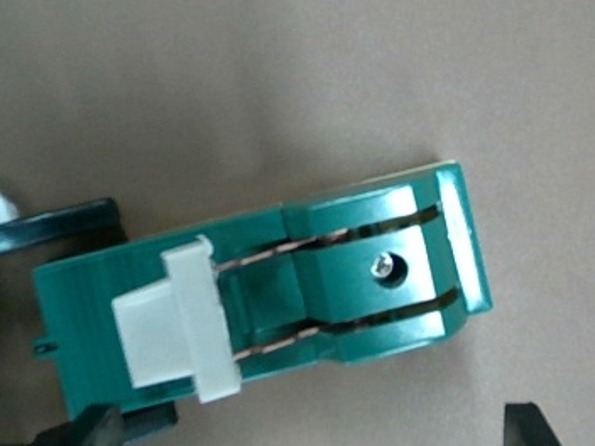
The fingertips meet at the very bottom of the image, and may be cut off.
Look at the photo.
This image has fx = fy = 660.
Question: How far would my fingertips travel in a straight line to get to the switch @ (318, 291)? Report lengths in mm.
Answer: 35

